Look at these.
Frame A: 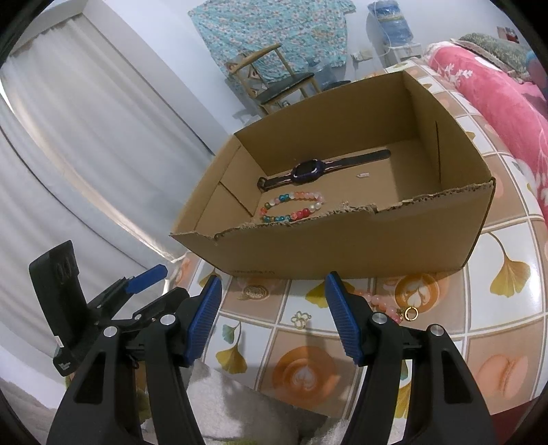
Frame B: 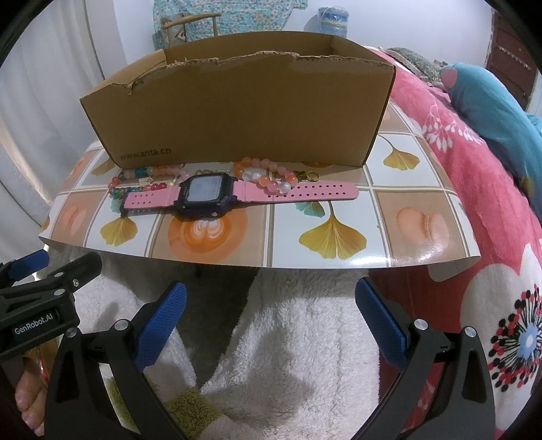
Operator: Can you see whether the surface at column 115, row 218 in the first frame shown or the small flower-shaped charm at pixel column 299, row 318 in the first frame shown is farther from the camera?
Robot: The surface at column 115, row 218 in the first frame shown
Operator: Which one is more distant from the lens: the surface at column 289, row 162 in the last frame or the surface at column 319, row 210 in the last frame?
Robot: The surface at column 289, row 162 in the last frame
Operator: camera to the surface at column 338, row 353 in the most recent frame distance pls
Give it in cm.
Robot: 15.2 cm
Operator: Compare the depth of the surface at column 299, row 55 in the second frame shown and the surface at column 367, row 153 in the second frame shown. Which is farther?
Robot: The surface at column 367, row 153 in the second frame shown
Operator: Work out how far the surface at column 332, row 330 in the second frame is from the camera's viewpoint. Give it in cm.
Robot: 16.4 cm
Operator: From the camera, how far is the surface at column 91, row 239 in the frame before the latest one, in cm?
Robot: 88.7 cm
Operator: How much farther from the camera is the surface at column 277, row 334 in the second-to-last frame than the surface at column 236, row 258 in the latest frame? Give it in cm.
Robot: 5.8 cm
